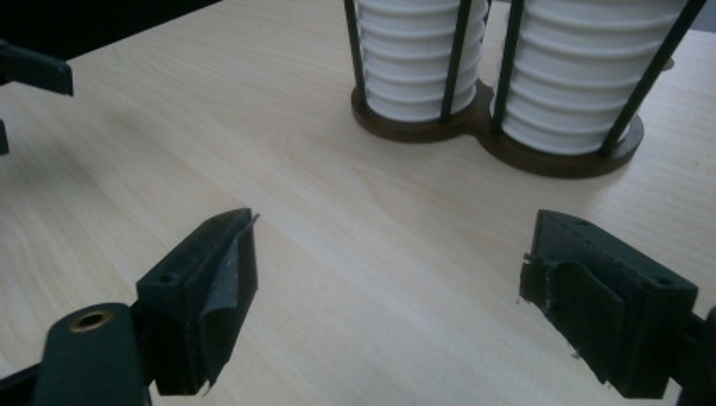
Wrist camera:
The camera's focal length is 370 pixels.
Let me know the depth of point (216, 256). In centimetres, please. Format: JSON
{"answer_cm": 7.5}
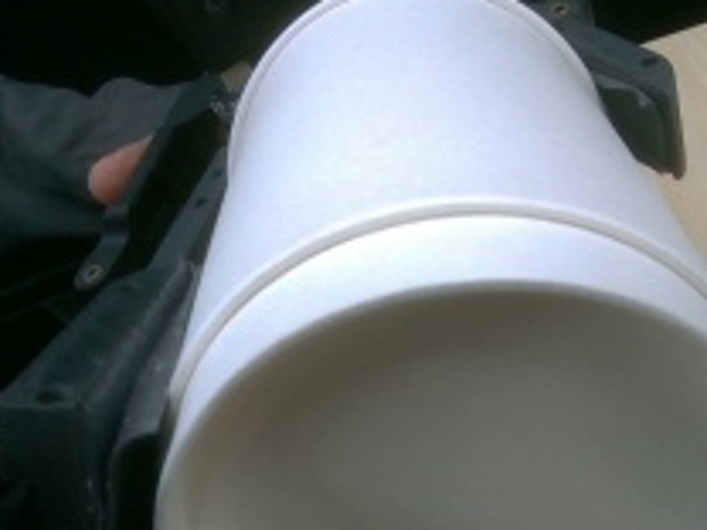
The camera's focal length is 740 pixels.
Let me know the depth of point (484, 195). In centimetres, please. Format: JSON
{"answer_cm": 6.2}
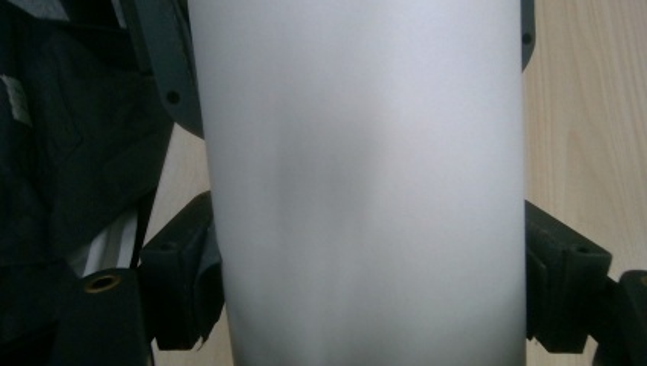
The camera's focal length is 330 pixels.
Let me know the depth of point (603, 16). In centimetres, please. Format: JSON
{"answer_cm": 24.7}
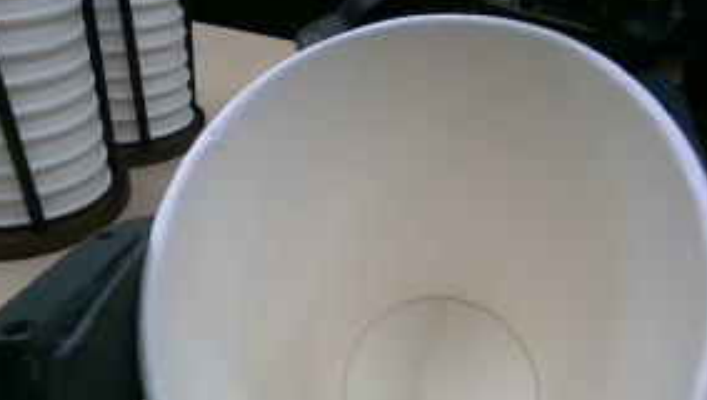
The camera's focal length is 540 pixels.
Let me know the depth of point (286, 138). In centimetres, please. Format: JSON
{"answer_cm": 9.3}
